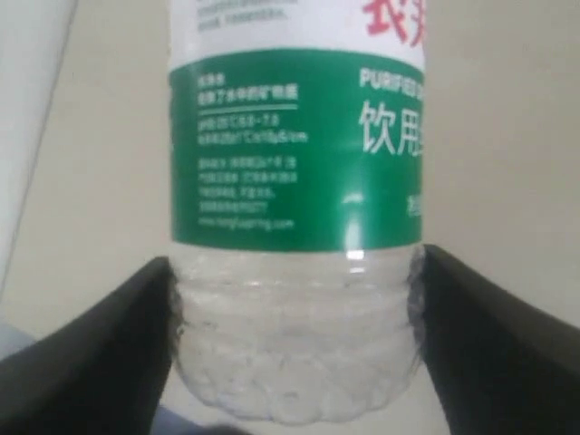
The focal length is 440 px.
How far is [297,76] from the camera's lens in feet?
0.284

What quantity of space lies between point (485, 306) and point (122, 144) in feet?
1.209

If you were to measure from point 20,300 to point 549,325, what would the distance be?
452 millimetres

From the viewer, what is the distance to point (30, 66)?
450mm

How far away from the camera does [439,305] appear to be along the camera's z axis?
10.4cm

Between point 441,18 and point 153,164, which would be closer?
point 441,18

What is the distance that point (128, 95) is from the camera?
0.403 metres

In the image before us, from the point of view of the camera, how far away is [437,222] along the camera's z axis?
0.987ft

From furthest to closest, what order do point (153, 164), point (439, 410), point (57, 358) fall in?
point (153, 164), point (439, 410), point (57, 358)

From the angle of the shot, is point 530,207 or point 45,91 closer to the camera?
point 530,207

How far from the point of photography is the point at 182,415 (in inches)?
13.50

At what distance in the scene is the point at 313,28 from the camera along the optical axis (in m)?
0.086

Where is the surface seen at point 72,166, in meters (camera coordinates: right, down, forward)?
(-0.199, -0.029, 0.415)

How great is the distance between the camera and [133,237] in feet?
1.255

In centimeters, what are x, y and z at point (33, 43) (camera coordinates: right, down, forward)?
(-25.6, -15.5, 45.2)

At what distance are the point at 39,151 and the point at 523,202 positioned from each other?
417 mm

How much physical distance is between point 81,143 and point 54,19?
0.136 metres
